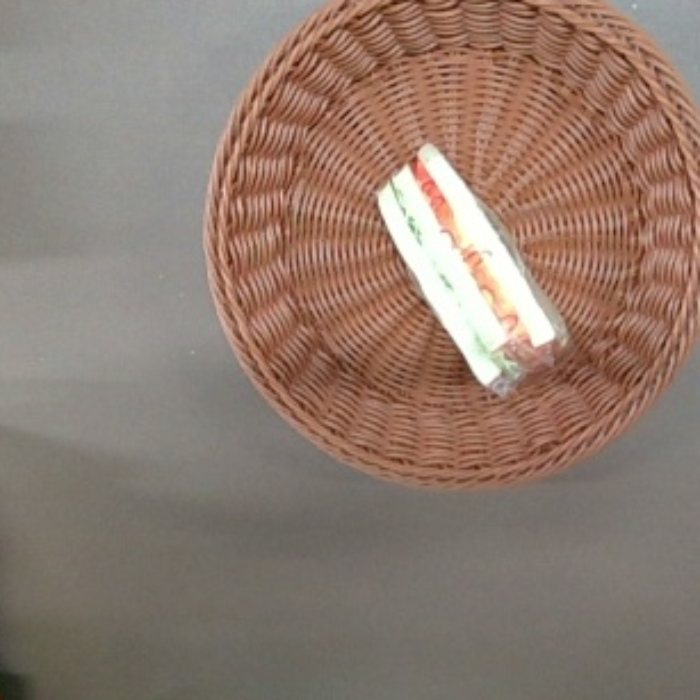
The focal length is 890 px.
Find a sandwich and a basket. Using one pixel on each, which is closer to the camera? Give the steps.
Sandwich: pixel (466, 277), depth ≈ 47.1 cm
Basket: pixel (286, 329), depth ≈ 55.6 cm
Depths: 47.1 < 55.6
Answer: sandwich
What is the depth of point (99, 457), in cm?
62.2
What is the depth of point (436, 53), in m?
0.52
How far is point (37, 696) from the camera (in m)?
0.69
